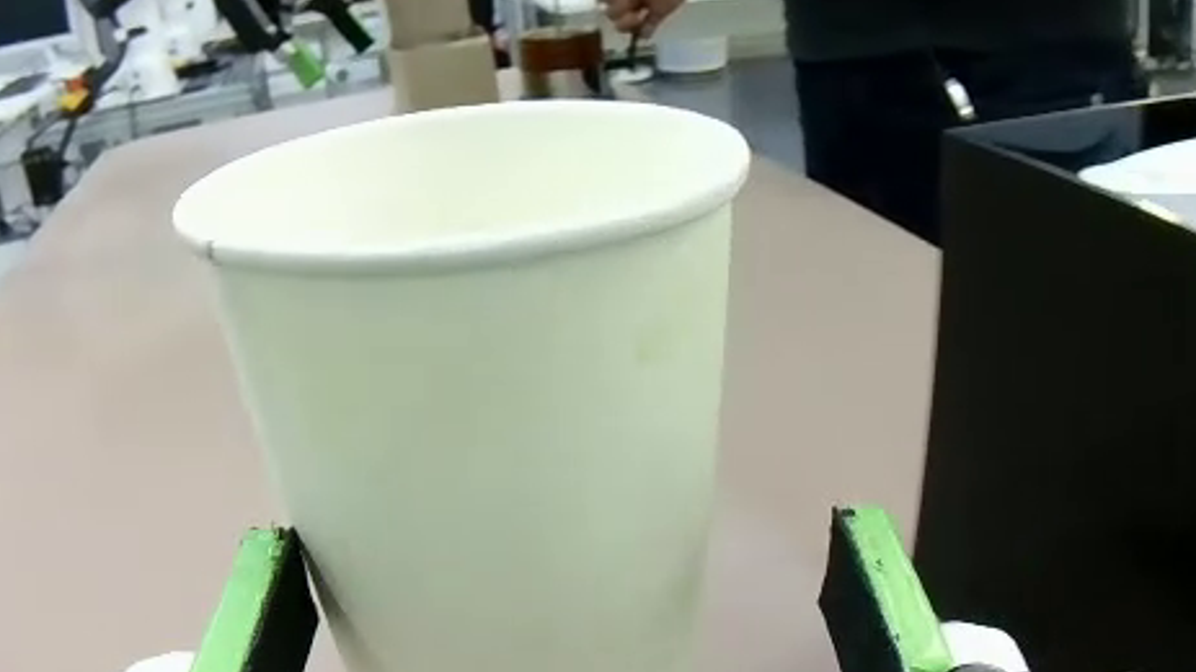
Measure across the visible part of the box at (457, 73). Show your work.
True span ≈ 9.3 cm
Edges: (393, 84), (495, 67)
Span in the image = √((495 − 393)² + (84 − 67)²) = 103 px
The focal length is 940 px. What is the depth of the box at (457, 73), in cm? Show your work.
Distance = focal length × true span ÷ span in the image = 940 × 9.3 ÷ 103 = 84.9 cm
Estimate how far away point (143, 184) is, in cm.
87.6
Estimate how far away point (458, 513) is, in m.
0.113
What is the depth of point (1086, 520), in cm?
18.2
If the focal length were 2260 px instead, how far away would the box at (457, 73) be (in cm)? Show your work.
Distance = focal length × true span ÷ span in the image = 2260 × 9.3 ÷ 103 = 204.1 cm
